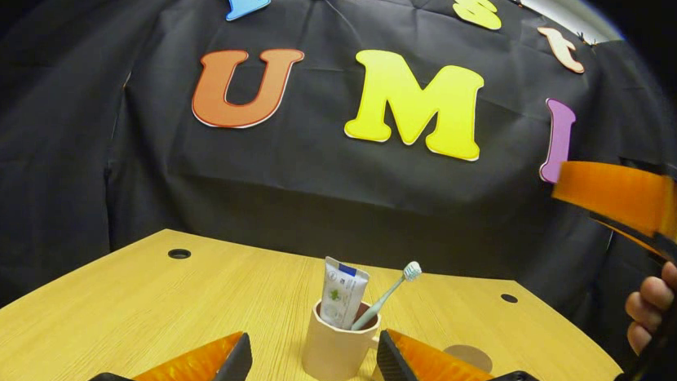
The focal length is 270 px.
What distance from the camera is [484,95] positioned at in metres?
0.556

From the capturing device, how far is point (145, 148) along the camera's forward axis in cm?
56.0

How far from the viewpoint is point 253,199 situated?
0.586 metres

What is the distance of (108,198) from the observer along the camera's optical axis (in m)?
0.533

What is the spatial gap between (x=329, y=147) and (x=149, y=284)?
1.556ft

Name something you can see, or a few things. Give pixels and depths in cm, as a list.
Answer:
- tabletop (126, 313): 22.2 cm

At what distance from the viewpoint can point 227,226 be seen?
0.593 meters

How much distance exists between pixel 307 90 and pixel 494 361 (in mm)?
700

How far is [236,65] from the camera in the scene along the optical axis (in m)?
0.576

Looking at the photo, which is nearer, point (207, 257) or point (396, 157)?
point (207, 257)

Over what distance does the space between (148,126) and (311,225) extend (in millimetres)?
545

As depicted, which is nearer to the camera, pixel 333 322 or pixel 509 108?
pixel 333 322

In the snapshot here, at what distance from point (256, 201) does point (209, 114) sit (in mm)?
284

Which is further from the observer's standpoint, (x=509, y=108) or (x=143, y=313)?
(x=509, y=108)

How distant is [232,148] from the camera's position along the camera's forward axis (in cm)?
58.1

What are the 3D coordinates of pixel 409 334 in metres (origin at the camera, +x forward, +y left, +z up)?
(0.317, -0.109, -0.232)

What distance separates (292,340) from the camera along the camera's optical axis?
271 mm

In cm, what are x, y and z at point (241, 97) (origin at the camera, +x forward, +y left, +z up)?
(58.1, 23.0, 27.1)
